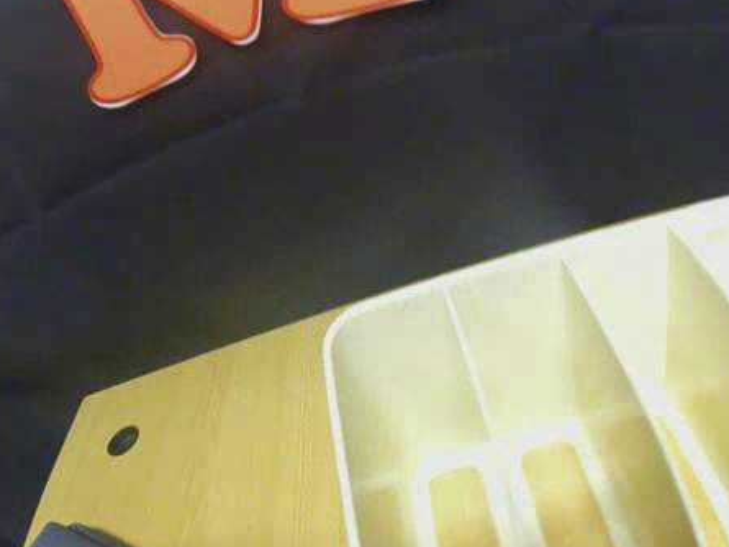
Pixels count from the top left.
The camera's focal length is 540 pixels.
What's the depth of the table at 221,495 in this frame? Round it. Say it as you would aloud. Eighteen inches.
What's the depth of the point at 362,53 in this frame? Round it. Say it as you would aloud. Nineteen inches.
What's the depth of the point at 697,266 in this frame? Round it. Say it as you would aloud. Twelve inches.
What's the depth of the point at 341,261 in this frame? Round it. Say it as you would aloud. Twenty-six inches.
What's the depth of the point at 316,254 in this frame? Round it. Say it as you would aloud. Twenty-five inches.
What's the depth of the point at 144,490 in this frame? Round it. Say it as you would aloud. Twenty inches.
